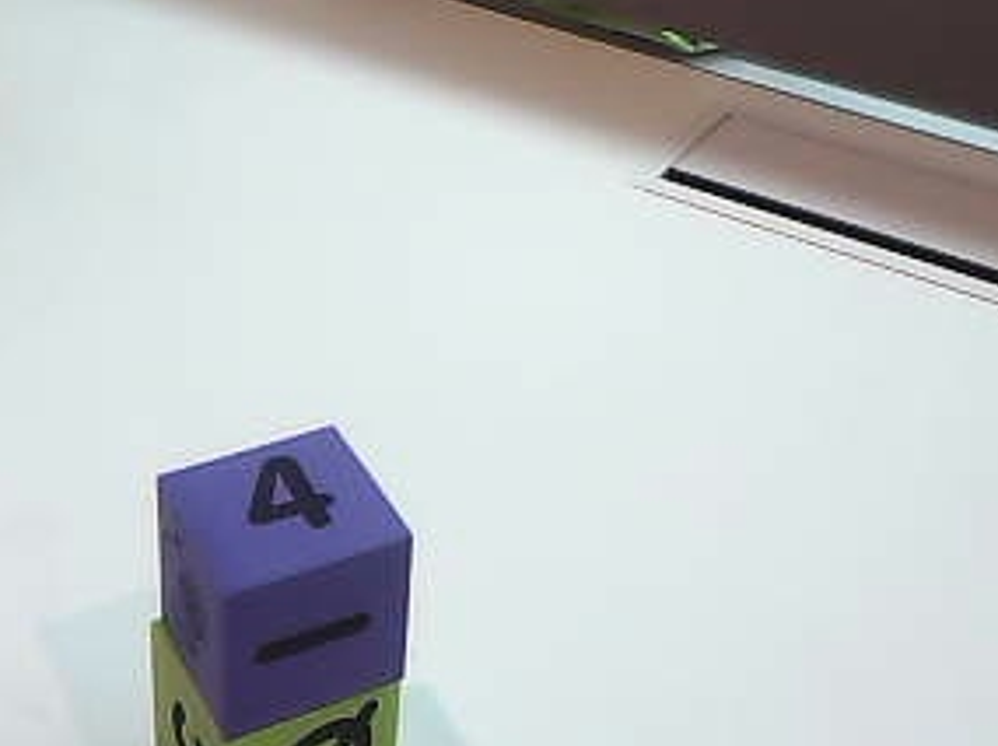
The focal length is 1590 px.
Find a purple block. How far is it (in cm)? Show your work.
Position in the image: (285, 551)
Edges: (246, 453), (328, 699)
Size in the image = sqrt((328 - 246)**2 + (699 - 453)**2) = 259 px
Real size ~ 6.7 cm
Distance from the camera = focal length * real size / size in the image = 1590 * 6.7 / 259 = 41.1 cm
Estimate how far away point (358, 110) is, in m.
0.838
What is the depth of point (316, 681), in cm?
40.8
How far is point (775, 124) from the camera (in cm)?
86.6
